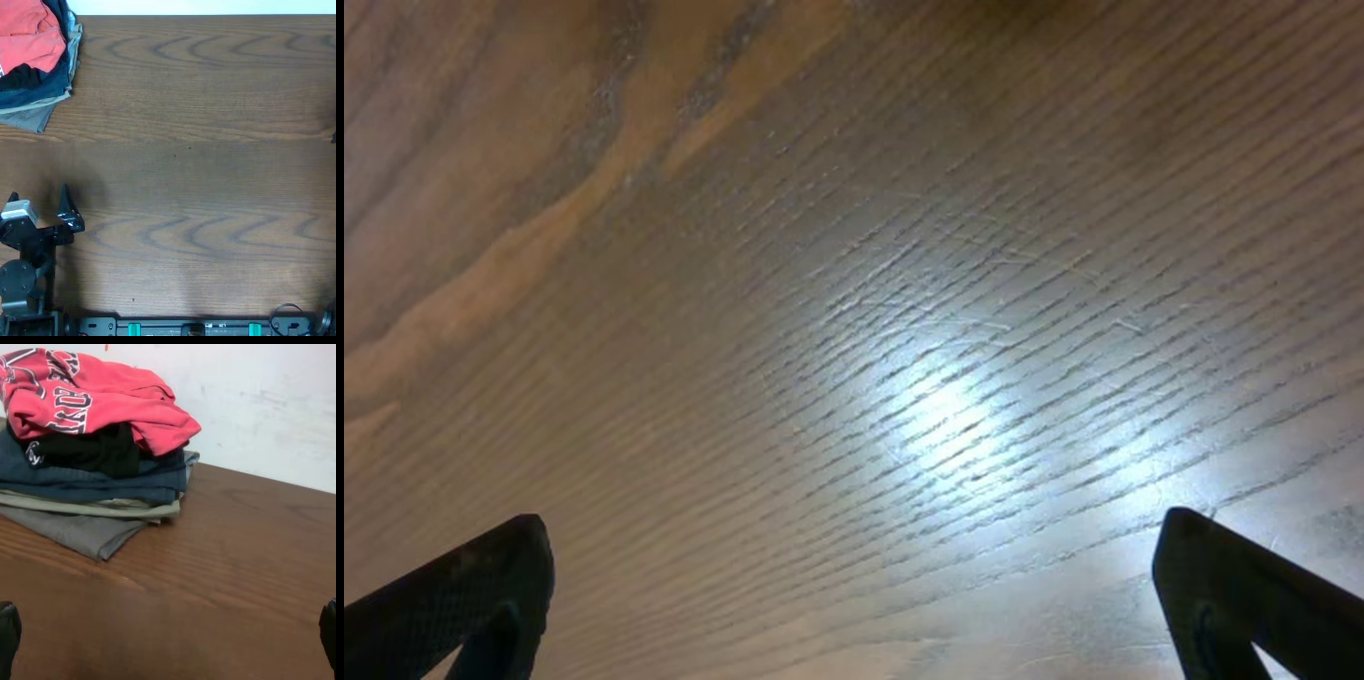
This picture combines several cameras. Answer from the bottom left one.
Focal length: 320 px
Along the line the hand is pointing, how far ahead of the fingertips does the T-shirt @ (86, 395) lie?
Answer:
About 0.317 metres along the axis.
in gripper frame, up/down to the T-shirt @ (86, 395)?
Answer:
Approximately 0.023 metres up.
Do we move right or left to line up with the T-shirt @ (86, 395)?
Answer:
Left!
